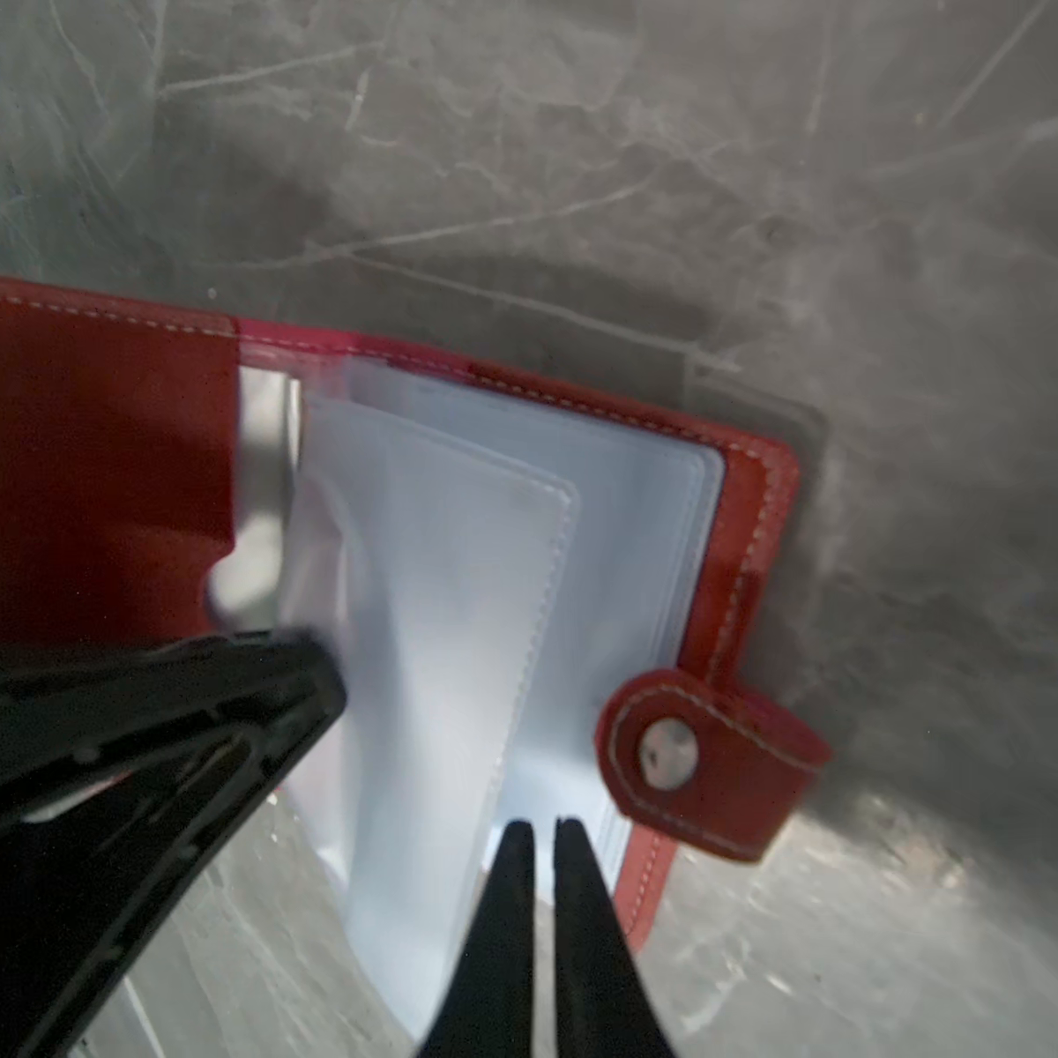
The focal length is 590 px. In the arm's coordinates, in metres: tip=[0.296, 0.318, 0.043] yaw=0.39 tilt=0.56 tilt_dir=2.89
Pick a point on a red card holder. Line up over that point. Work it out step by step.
Red card holder: pixel (47, 477)
Where the gripper would land: (571, 794)
Gap right in the picture ~ -0.089 m
Gap up in the picture ~ 0.055 m
Picture right, in the arm's axes = (cos(yaw), sin(yaw)) = (cos(0.39), sin(0.39)) = (0.925, 0.380)
Picture up, in the arm's axes = (-sin(yaw), cos(yaw)) = (-0.380, 0.925)
Move = gap right * picture right + gap up * picture up = -0.089 * (0.925, 0.380) + 0.055 * (-0.380, 0.925) = (-0.103, 0.017) m
Target = tip + move = (0.296, 0.318) + (-0.103, 0.017) = (0.193, 0.335) m
Length of the move = sqrt((-0.103)**2 + 0.017**2) = 0.104 m
Lined up already (within 0.02 m)? 0.104 >= 0.02, so no
